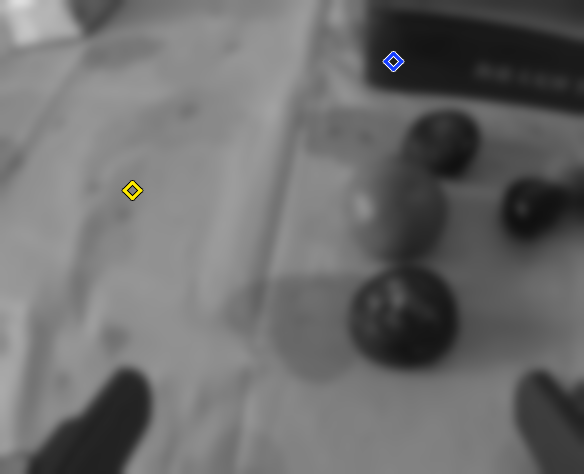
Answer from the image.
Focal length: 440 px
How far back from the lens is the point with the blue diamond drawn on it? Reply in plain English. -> The point with the blue diamond drawn on it has a depth from the camera of 207 mm.
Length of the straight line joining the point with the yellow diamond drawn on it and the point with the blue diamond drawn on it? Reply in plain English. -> The estimated distance from the point with the blue diamond drawn on it to the point with the yellow diamond drawn on it is 147 mm.
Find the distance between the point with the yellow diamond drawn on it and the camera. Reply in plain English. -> The point with the yellow diamond drawn on it appears at a camera distance of 205 mm.
